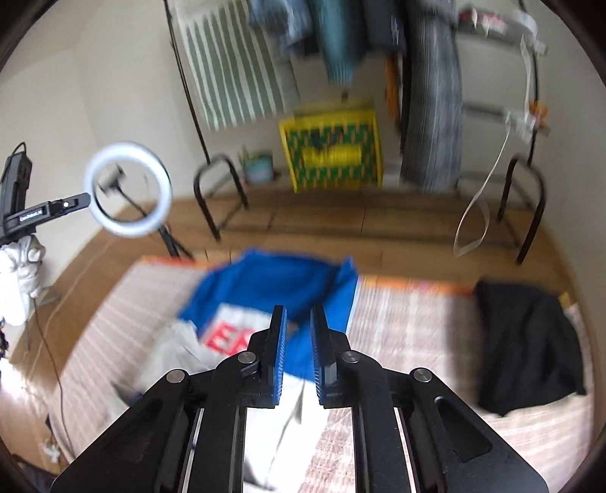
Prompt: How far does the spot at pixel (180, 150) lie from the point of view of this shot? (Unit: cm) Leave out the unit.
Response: 134.8

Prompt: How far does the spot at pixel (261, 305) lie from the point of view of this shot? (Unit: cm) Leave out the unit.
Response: 36.4

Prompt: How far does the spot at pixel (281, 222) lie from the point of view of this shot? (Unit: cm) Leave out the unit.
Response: 111.7

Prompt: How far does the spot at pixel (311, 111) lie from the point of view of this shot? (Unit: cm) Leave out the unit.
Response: 71.9

